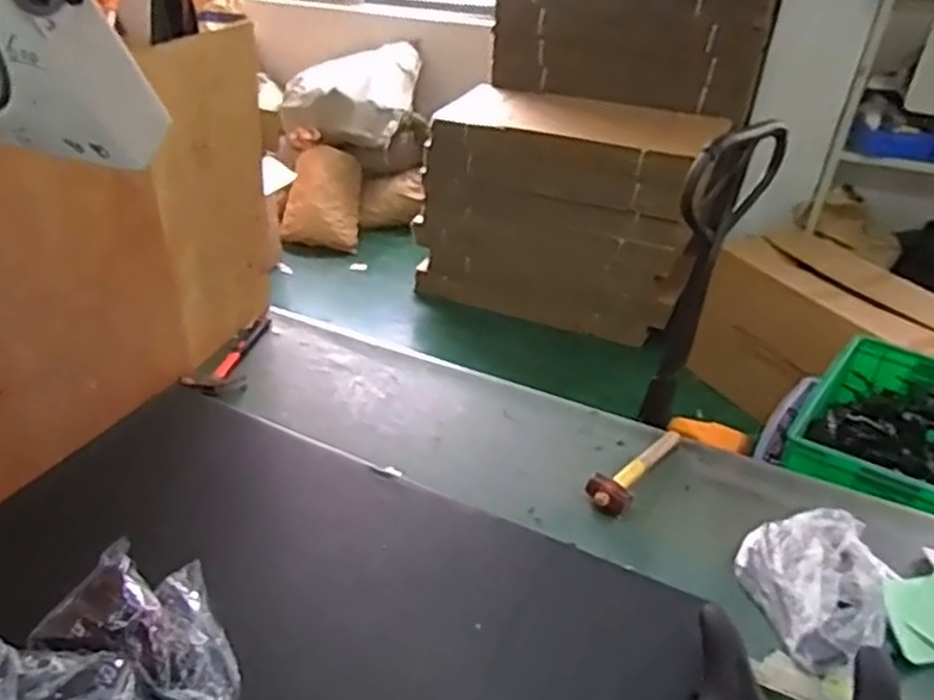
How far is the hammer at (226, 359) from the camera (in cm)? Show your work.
Edges: (181, 385), (268, 316)
True size across the line of sight ≈ 26.2 cm
Size in the image = √((268 - 181)² + (385 - 316)²) = 111 px
Focal length ≈ 760 px
Depth = focal length × true size / size in the image = 760 × 26.2 / 111 = 179.4 cm
